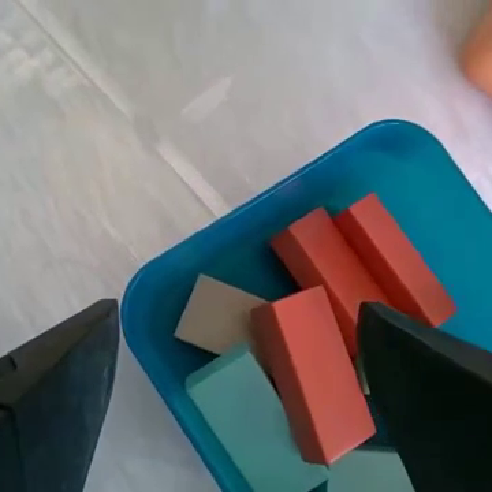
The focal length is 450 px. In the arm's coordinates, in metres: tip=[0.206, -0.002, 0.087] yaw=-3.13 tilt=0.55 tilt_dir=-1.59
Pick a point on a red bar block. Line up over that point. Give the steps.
Red bar block: at (294, 332)
Spot straight below the gripper: (223, 325)
Error right in the image ≈ 0.025 m
Error up in the image ≈ -0.003 m
Image right, in the arm's axes = (cos(yaw), sin(yaw)) = (cos(-3.13), sin(-3.13)) = (-1.000, -0.012)
Image up, in the arm's axes = (-sin(yaw), cos(yaw)) = (0.012, -1.000)
Move = error right · image right + error up · image up = 0.025 · (-1.000, -0.012) + (-0.003) · (0.012, -1.000) = (-0.025, 0.003) m
Goal = tip + move = (0.206, -0.002) + (-0.025, 0.003) = (0.181, 0.001) m
Length of the move = √((-0.025)² + 0.003²) = 0.025 m
Lined up before moving (within 0.02 m)? 0.025 ≥ 0.02, so no
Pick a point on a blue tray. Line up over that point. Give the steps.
Blue tray: at (391, 163)
Spot straight below the gripper: (223, 325)
Error right in the image ≈ 0.064 m
Error up in the image ≈ 0.061 m
Image right, in the arm's axes = (cos(yaw), sin(yaw)) = (cos(-3.13), sin(-3.13)) = (-1.000, -0.012)
Image up, in the arm's axes = (-sin(yaw), cos(yaw)) = (0.012, -1.000)
Move = error right · image right + error up · image up = 0.064 · (-1.000, -0.012) + 0.061 · (0.012, -1.000) = (-0.063, -0.062) m
Goal = tip + move = (0.206, -0.002) + (-0.063, -0.062) = (0.143, -0.064) m
Length of the move = √((-0.063)² + (-0.062)²) = 0.088 m
Lined up before moving (within 0.02 m)? 0.088 ≥ 0.02, so no
